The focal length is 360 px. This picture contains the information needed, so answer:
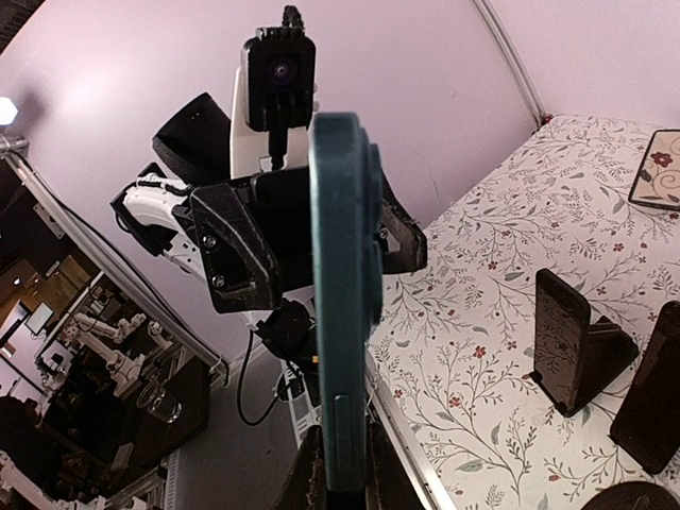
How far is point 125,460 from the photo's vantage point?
7.521 feet

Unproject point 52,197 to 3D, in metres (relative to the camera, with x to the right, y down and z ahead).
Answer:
(-0.615, -0.119, 0.595)

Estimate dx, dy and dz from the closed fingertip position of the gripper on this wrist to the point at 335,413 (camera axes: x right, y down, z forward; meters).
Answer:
(-0.002, -0.025, -0.037)

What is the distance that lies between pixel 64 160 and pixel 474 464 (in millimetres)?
878

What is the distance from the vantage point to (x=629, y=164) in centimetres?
48.1

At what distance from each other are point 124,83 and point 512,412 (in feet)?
2.754

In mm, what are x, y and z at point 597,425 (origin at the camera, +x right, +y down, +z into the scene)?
(262, 176, 276)

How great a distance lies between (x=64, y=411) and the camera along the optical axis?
2583mm

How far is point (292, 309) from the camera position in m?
0.588

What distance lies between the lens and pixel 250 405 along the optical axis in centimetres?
66.5

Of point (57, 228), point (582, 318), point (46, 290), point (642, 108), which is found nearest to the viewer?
point (582, 318)

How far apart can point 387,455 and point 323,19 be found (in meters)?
0.764

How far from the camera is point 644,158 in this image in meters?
0.440

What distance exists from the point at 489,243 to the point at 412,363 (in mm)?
251

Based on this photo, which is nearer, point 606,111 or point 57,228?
point 606,111

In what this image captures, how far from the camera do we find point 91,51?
527 mm

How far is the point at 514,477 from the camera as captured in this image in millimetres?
295

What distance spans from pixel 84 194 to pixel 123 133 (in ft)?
0.519

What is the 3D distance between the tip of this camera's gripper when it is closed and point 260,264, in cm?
6.9

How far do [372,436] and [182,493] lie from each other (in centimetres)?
73.4

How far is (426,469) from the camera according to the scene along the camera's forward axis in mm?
366

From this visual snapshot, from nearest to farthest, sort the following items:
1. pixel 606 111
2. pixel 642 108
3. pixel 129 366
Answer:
1. pixel 642 108
2. pixel 606 111
3. pixel 129 366

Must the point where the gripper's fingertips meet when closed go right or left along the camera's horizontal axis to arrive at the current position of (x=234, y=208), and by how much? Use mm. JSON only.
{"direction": "left", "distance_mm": 48}

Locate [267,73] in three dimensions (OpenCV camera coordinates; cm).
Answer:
(-3.7, -9.0, 16.4)

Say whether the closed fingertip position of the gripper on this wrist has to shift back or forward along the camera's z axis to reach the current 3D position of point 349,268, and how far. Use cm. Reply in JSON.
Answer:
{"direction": "back", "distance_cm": 4.2}

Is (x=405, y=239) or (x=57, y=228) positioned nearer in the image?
(x=405, y=239)

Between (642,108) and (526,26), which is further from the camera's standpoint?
(526,26)
